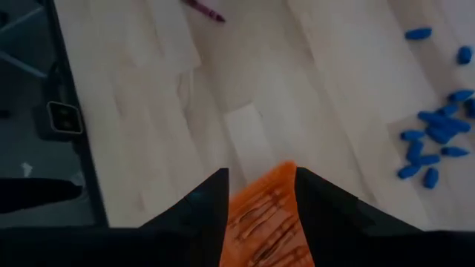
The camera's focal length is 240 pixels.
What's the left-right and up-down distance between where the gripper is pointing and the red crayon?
left: 5.8 centimetres, then up: 9.7 centimetres
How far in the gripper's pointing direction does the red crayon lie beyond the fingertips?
28.4 centimetres
